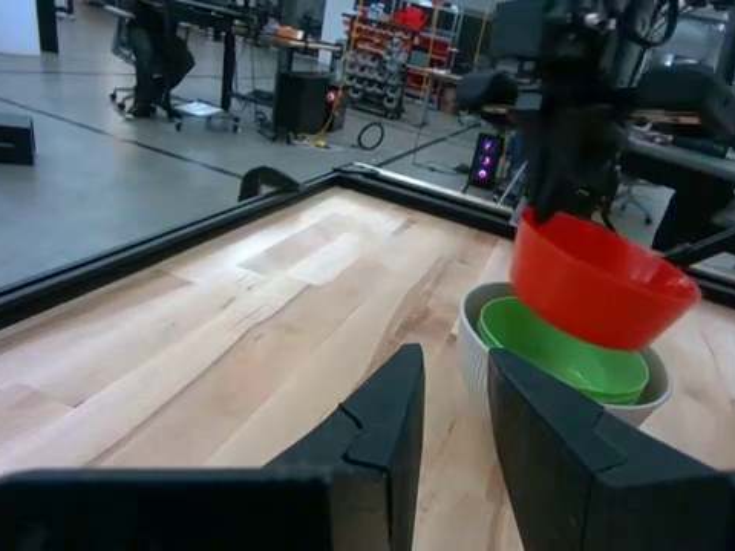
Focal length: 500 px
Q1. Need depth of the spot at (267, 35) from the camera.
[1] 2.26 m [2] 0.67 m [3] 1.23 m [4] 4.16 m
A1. 4

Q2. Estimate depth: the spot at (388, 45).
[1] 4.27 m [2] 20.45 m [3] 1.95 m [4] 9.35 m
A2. 1

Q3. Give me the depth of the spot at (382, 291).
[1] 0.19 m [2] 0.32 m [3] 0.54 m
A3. 3

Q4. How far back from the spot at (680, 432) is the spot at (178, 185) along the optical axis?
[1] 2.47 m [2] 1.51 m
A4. 1

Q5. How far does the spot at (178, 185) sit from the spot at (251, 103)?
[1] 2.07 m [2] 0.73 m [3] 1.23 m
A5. 1

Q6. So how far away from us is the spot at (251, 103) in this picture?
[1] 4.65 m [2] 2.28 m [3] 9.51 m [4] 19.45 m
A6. 1

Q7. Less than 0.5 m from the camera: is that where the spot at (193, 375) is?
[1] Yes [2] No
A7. 1

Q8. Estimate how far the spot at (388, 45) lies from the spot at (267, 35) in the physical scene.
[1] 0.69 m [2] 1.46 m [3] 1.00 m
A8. 3

